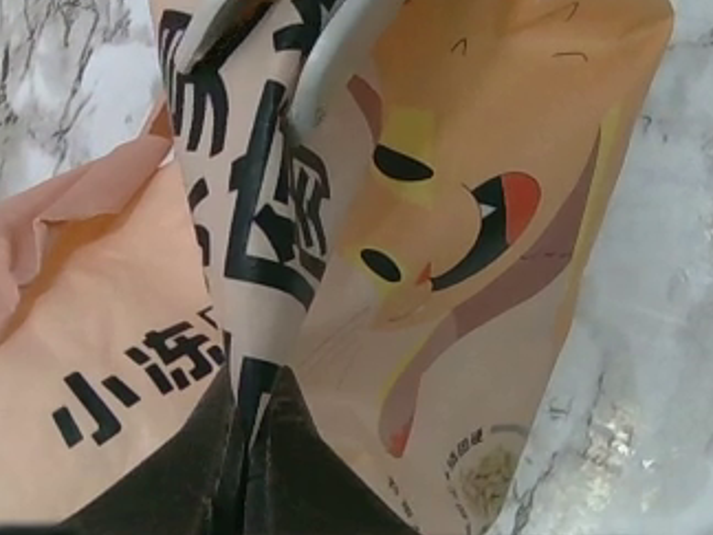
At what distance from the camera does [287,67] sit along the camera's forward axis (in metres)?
0.109

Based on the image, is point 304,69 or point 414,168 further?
point 414,168

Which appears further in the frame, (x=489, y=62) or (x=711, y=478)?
(x=711, y=478)

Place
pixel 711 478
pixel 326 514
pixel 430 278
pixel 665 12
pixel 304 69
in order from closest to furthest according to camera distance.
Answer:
pixel 326 514 < pixel 304 69 < pixel 430 278 < pixel 665 12 < pixel 711 478

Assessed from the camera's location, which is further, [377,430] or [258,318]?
[377,430]

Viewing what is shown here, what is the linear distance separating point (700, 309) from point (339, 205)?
6.76 inches

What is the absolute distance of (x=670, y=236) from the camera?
0.267 m

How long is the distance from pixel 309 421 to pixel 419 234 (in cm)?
6.1

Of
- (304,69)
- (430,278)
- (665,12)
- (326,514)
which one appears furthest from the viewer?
(665,12)

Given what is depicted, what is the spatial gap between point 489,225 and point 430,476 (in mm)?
60

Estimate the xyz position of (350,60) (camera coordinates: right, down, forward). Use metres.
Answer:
(-0.001, -0.027, 0.114)

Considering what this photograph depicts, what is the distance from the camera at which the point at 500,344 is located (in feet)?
0.659

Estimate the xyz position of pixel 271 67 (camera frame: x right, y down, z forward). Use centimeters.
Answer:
(-1.1, -2.5, 10.9)

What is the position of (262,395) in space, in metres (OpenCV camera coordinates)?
(-0.013, 0.018, 0.119)

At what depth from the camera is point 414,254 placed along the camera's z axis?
16.5 centimetres

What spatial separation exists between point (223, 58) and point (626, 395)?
19.6cm

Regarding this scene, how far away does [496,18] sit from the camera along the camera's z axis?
17.9 centimetres

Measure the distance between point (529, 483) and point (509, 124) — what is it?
0.136 metres

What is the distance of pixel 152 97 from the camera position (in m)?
0.283

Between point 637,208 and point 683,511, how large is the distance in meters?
0.094

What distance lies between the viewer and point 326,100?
114mm

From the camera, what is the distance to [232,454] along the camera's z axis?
101mm

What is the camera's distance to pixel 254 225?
0.350 ft
